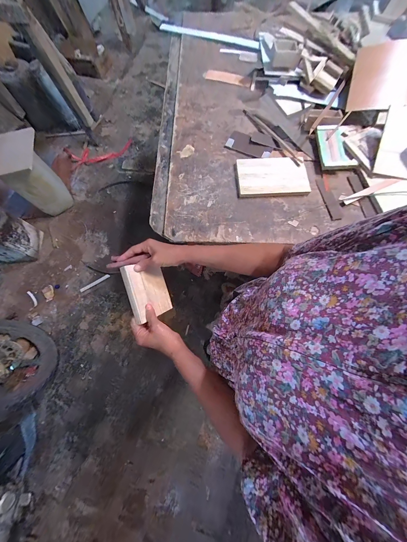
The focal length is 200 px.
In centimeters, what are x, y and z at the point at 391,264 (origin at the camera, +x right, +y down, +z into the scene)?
(17.4, -0.6, 18.4)

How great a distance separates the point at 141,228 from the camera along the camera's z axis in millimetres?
1577

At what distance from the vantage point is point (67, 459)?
3.601 feet

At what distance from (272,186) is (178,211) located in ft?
1.052

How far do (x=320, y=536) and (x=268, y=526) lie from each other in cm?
7.1

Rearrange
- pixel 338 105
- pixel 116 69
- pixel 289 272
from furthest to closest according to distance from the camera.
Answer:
pixel 116 69
pixel 338 105
pixel 289 272

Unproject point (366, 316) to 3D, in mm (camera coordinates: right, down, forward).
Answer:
(146, 41, 179)

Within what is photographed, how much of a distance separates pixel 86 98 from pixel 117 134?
298mm

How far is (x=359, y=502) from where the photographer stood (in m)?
0.136

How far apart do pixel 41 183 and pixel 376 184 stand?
170.0 cm

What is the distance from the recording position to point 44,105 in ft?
4.967

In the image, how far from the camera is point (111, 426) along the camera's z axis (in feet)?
3.654

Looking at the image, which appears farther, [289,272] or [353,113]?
[353,113]

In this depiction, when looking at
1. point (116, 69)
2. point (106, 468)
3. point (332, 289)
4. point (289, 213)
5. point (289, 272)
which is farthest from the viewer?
point (116, 69)

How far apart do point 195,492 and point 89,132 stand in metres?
2.530

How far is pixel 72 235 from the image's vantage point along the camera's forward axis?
147.9cm

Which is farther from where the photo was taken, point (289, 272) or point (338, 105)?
point (338, 105)

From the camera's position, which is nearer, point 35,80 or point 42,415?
point 42,415

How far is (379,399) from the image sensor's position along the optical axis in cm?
14.7

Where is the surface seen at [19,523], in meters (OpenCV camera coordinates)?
(-0.765, 1.052, 0.831)

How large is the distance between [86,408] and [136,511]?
56.0 centimetres

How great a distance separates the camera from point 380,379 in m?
0.155

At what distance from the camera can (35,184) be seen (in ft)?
4.086
